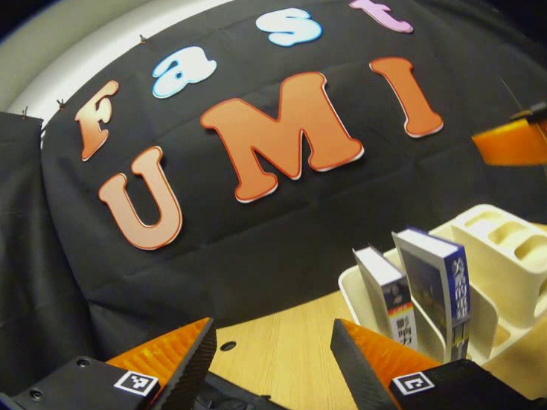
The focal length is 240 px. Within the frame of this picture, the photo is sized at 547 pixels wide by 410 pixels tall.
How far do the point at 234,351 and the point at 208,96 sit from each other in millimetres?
848

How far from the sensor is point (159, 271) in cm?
70.9

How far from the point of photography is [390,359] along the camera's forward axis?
0.08 meters

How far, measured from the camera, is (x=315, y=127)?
60.3 cm

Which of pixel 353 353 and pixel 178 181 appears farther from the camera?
pixel 178 181

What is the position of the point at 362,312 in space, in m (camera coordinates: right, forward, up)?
(0.168, 0.379, -0.224)

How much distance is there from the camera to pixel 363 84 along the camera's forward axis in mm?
588

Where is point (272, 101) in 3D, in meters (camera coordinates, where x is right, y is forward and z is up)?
(-0.001, 0.604, 0.327)

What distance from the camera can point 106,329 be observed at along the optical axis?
2.306ft

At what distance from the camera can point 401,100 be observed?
574mm

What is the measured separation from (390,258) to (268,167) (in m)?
0.40

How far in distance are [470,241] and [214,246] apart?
65.0 centimetres

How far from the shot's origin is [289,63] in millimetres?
591

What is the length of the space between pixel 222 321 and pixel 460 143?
1.03 meters

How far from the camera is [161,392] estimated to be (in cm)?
5.4

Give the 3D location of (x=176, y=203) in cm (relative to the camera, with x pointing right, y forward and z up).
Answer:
(-29.2, 67.2, 1.0)

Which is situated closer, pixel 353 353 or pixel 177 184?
pixel 353 353

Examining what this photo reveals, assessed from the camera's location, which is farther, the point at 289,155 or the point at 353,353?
the point at 289,155

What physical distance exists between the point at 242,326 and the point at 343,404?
0.51 metres

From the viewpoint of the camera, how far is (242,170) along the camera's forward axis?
632 mm

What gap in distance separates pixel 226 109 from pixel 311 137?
0.25m
